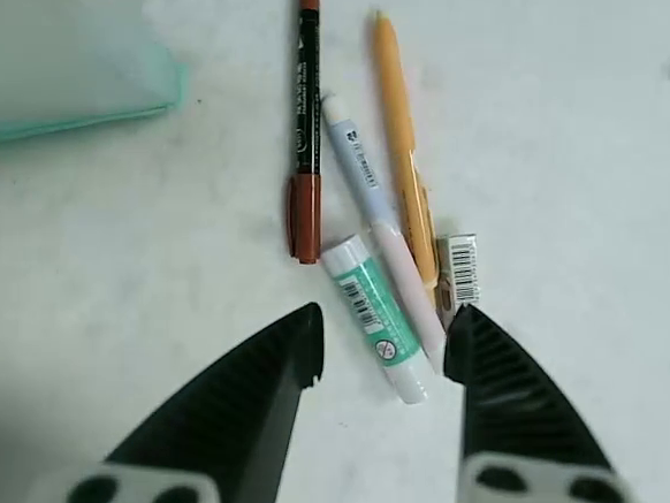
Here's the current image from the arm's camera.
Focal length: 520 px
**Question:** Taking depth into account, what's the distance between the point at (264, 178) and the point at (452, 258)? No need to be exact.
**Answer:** 97 mm

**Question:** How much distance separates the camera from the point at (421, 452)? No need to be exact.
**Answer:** 257 mm

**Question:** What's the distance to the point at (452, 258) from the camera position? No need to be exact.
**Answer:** 248 mm

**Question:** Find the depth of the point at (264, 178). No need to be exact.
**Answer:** 241 mm

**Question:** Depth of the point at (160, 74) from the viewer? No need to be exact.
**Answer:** 232 mm

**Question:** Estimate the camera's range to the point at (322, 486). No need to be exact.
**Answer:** 246 mm

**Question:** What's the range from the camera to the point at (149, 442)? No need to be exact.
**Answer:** 84 mm

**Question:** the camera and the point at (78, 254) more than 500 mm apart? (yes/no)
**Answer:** no

